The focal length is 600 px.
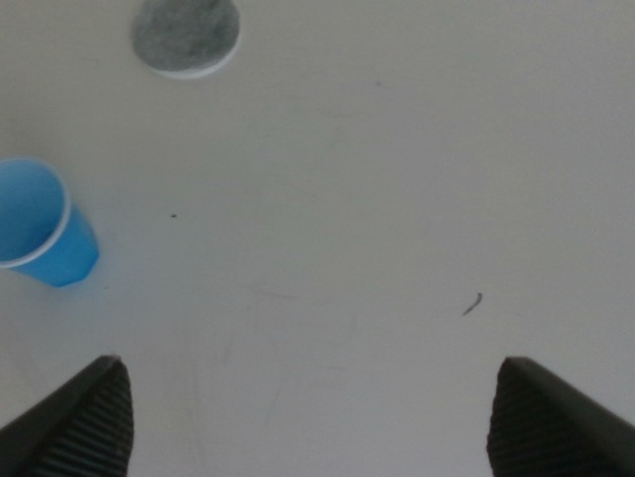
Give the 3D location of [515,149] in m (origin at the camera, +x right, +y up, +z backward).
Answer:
(0.137, 0.062, -0.430)

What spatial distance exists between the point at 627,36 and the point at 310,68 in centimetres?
23.5

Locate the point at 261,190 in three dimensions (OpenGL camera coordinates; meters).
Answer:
(-0.040, 0.035, -0.425)

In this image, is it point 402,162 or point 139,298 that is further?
point 402,162

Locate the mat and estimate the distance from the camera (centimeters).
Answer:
(185,33), 47.6 centimeters

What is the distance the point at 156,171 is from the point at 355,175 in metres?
0.145

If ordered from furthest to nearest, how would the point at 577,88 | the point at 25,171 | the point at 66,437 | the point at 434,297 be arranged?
1. the point at 577,88
2. the point at 434,297
3. the point at 25,171
4. the point at 66,437

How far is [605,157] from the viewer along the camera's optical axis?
16.73 inches

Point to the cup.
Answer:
[24, 220]

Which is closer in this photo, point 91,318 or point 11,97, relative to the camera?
point 91,318

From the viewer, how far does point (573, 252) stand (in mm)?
399

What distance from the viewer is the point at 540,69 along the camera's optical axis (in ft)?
1.495

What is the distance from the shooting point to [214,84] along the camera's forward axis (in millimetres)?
462

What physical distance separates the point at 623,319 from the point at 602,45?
0.209 meters

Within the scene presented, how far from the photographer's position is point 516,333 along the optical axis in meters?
0.380

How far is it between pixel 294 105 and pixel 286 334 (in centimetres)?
17.6

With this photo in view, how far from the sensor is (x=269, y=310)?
0.390 m

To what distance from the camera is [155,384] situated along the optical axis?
373mm

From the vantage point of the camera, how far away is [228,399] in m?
0.368
